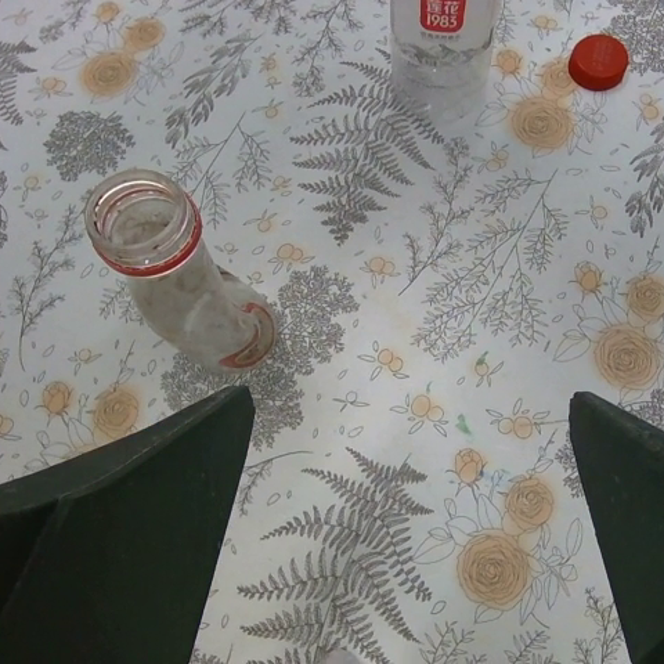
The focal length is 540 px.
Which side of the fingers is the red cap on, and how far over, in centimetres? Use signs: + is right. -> 12.8
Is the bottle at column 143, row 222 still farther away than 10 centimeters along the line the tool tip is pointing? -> No
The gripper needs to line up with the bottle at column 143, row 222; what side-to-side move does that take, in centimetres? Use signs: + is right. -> -10.2
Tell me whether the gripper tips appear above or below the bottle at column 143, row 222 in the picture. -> Below
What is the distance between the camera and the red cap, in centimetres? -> 37.4
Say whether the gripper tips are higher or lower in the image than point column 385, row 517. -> Higher
